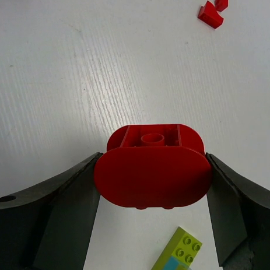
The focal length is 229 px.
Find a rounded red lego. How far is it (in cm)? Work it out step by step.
Position in the image: (152, 171)
Edge pixels: (94, 168), (210, 165)
Size in the image = sqrt((210 - 94)^2 + (168 - 165)^2) = 116 px
Actual size: about 6.0 cm
Distance = focal length * actual size / size in the image = 229 * 6.0 / 116 = 11.8 cm
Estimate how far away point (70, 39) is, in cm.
24.8
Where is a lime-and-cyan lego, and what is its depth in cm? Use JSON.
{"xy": [178, 253], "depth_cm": 27.3}
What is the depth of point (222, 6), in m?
0.318
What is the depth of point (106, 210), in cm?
26.0
